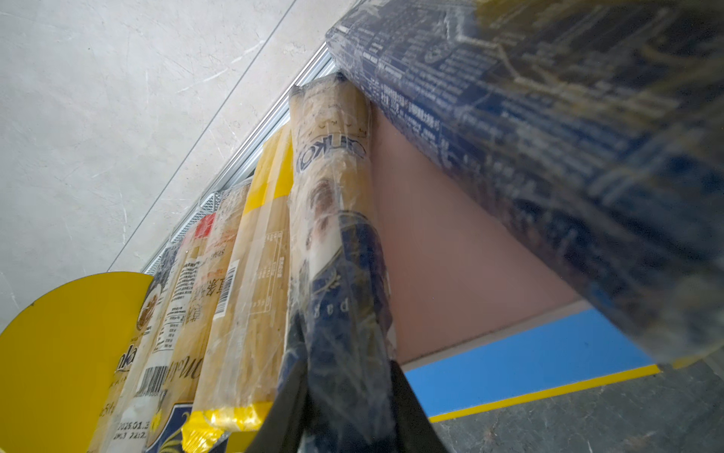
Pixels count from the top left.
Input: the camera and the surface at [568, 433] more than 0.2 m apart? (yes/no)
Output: yes
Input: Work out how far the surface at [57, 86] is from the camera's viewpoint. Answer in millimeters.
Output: approximately 304 mm
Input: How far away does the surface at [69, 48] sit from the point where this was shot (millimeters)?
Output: approximately 284 mm
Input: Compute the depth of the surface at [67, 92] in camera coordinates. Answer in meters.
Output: approximately 0.309 m
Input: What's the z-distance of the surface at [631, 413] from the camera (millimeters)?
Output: approximately 313 mm
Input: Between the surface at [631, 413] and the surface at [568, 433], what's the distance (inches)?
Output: approximately 2.9 in
